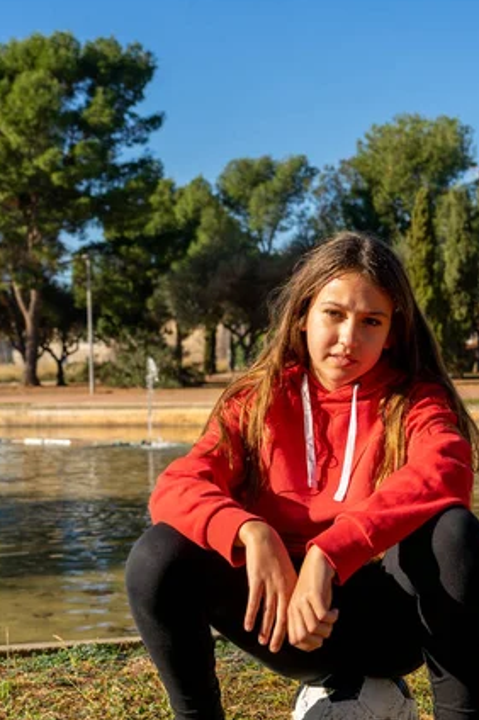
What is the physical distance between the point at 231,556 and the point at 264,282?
4211 centimetres

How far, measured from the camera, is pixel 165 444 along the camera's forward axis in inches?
638

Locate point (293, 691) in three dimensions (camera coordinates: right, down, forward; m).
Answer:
(0.16, 0.98, 3.14)

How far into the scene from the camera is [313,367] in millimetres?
2705

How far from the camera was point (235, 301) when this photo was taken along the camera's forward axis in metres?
44.2

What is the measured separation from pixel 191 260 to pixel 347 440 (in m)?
41.3

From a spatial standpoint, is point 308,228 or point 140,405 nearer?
point 140,405

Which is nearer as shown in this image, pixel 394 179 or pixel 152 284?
pixel 152 284

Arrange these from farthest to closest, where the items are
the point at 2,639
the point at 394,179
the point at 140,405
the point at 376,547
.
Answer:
the point at 394,179, the point at 140,405, the point at 2,639, the point at 376,547

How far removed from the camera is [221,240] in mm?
45079

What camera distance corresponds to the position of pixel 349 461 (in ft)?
8.20

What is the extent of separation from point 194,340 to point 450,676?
208ft

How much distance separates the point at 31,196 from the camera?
37.0 m

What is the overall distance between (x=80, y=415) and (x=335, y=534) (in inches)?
775

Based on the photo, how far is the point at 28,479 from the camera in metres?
11.8

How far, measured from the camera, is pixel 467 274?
134ft

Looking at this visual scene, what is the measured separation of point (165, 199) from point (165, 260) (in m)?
8.90

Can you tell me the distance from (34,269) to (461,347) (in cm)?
1512

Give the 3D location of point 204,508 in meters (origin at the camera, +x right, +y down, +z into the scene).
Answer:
(-0.07, 0.31, 2.28)

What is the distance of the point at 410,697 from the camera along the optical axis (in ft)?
8.37

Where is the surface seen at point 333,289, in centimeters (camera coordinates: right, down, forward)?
(22, -17, 258)

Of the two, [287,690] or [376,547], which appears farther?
[287,690]

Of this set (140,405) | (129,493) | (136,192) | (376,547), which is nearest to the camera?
(376,547)
